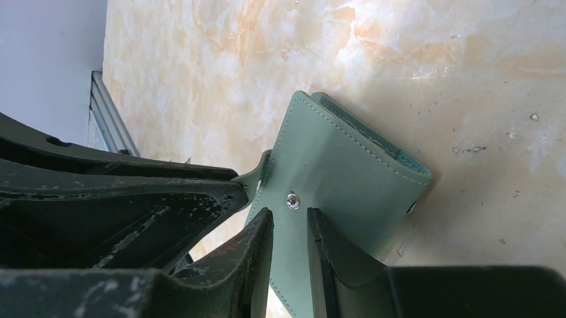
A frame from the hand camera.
Along the approach direction, how far must the gripper still advance to reach the metal snap stud located at (291, 197), in millimetres?
Answer:
12mm
how far left-right is the small sage-green card holder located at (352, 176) relative to the hand
I need it in millimetres.
Answer:
Right: 27mm
depth of the small sage-green card holder
I need it in millimetres.
Answer:
131mm
